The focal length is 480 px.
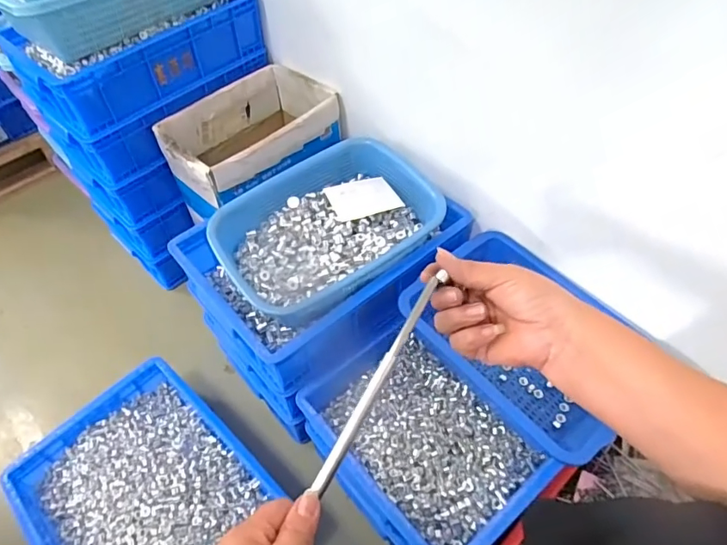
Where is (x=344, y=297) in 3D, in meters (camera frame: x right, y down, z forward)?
(-0.030, 0.037, 0.712)

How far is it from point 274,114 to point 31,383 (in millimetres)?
777

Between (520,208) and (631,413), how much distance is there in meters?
0.46

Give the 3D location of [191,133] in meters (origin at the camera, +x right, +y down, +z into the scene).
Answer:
(-0.337, -0.271, 0.916)

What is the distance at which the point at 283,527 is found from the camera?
341 mm

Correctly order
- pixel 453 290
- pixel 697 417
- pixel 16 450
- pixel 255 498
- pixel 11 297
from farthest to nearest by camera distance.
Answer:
pixel 11 297, pixel 16 450, pixel 255 498, pixel 453 290, pixel 697 417

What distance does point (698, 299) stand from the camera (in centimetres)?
64.2

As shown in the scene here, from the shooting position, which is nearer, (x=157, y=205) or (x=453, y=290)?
(x=453, y=290)

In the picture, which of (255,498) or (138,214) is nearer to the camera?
(255,498)

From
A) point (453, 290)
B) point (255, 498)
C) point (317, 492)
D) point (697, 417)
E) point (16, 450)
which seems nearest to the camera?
point (697, 417)

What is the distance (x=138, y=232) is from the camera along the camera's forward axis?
976 mm

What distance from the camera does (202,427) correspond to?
824mm

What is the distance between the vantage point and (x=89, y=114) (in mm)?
778

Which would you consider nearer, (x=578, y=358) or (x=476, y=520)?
(x=578, y=358)

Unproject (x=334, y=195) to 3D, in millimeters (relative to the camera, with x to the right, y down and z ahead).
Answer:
(-52, -133, 828)

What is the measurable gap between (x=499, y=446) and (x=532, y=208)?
0.35 meters

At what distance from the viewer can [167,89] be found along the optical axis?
2.808ft

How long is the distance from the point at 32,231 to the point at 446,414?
1.33 metres

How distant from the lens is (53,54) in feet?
2.53

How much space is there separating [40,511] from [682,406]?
88.6cm

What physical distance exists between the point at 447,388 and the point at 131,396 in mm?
577

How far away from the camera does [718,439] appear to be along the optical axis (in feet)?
1.04

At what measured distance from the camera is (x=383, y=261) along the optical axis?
0.74 metres
